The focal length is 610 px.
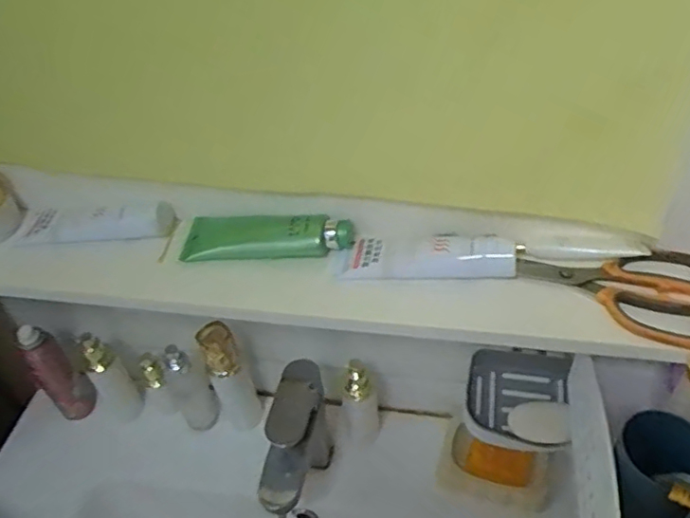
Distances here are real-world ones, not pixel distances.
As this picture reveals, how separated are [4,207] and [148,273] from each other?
17.0cm

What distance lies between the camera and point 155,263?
559 mm

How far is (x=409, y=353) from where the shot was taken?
75.9 cm

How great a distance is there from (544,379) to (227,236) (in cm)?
36.9

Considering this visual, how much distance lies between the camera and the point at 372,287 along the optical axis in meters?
0.512

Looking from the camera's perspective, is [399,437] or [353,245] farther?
[399,437]

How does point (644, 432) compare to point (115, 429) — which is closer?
point (644, 432)

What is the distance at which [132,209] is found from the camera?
1.888 feet

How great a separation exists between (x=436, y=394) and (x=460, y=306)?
31.2cm

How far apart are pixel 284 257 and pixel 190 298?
90 mm

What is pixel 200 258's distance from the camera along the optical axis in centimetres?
55.5

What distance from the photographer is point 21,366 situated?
0.728 meters

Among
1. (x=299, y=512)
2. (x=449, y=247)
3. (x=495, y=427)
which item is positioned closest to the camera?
(x=449, y=247)

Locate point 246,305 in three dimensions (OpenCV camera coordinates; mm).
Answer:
(-83, 40, 521)

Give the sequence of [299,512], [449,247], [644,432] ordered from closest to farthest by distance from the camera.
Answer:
[644,432]
[449,247]
[299,512]

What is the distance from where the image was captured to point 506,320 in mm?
504

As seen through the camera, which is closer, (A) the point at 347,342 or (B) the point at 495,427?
(B) the point at 495,427

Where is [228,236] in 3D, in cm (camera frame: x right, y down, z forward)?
(-10.6, -2.0, 56.1)

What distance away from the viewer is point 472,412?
642 mm

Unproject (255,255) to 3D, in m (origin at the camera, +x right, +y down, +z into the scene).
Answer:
(-0.081, -0.003, 0.552)

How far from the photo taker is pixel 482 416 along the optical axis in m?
0.645

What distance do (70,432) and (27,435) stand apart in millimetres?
50

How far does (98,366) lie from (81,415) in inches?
6.06
